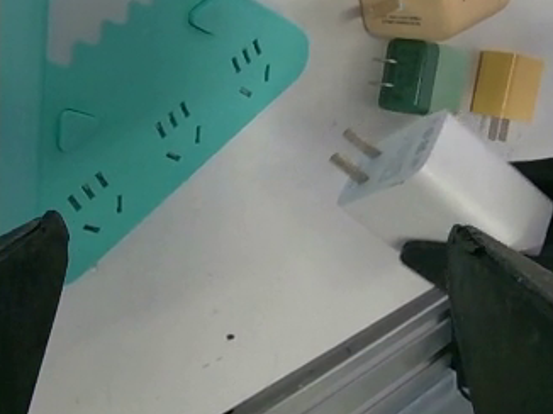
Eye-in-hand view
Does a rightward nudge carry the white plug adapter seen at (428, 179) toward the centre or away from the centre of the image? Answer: away from the centre
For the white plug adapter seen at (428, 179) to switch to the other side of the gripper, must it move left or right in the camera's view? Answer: left
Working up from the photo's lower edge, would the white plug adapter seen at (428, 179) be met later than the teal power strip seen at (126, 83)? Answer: no
